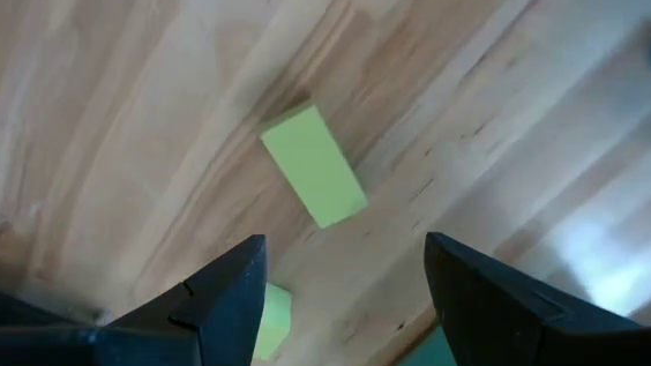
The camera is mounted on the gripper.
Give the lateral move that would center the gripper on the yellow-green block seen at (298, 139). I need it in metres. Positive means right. -0.018
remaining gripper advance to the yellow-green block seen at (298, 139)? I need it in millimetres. 76
